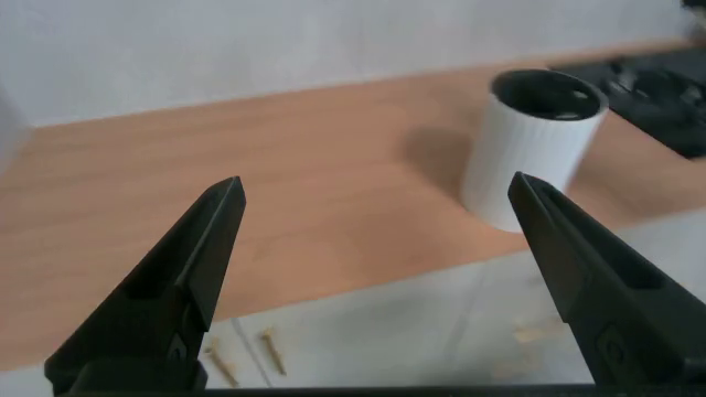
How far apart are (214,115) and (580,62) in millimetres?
1000

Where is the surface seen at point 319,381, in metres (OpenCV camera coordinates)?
(-0.067, 0.385, 0.764)

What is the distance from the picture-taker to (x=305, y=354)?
2.148 ft

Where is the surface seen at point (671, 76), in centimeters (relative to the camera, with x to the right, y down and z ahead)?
(83.5, -32.5, 91.8)

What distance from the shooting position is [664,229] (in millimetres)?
684

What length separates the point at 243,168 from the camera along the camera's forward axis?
667 millimetres

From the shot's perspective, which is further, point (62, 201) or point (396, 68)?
point (396, 68)

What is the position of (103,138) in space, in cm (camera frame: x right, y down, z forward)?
(-52.4, -13.3, 75.1)

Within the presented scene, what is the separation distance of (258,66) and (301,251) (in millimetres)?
534

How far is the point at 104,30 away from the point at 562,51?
1171mm

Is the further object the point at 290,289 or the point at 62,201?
the point at 62,201

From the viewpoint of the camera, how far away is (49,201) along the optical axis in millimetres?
615

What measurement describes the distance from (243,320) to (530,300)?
0.59 m

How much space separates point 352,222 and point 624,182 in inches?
19.56

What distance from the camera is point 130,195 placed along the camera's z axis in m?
0.62

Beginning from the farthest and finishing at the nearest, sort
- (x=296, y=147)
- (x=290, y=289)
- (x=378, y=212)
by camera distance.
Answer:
(x=296, y=147) > (x=378, y=212) > (x=290, y=289)

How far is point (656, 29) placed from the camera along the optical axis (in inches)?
42.43

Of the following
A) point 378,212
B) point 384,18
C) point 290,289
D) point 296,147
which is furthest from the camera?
point 384,18

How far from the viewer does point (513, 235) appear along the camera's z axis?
543 millimetres

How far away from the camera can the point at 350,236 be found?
0.55m

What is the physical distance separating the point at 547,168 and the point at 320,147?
409 millimetres

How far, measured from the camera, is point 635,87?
34.52 inches
